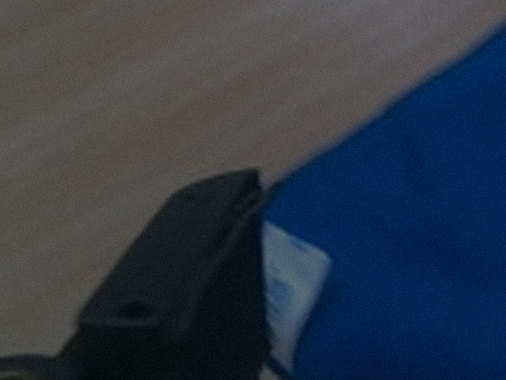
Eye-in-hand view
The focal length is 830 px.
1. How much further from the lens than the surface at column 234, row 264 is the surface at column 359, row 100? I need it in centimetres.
20
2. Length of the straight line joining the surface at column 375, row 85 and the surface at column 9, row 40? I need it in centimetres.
14
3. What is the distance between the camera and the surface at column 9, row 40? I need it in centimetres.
33
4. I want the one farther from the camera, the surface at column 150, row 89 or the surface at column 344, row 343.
surface at column 150, row 89
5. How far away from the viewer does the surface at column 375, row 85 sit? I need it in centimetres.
29
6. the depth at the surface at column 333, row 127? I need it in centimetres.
28
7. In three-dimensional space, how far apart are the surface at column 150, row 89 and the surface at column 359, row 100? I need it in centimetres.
7
